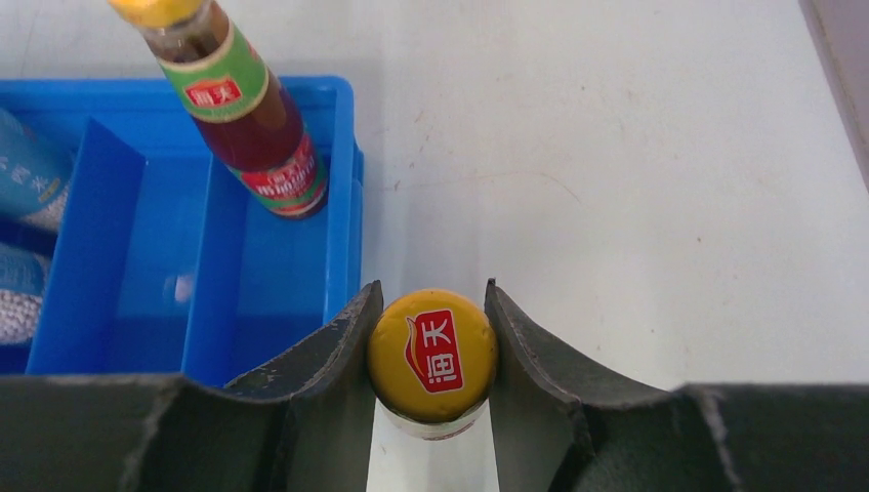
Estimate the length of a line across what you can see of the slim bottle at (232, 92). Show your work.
Physical size ≈ 4.1 cm
Endpoints: (193, 119), (268, 68)
Size in the image = √((268 − 193)² + (119 − 68)²) = 91 px
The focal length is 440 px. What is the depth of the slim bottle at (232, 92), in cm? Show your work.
Distance from the camera = focal length × physical size ÷ size in the image = 440 × 4.1 ÷ 91 = 19.8 cm
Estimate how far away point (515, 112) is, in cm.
35.6
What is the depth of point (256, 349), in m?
0.30
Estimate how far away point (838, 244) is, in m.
0.33
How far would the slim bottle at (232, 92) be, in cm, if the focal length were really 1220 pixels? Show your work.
Distance from the camera = focal length × physical size ÷ size in the image = 1220 × 4.1 ÷ 91 = 55.0 cm
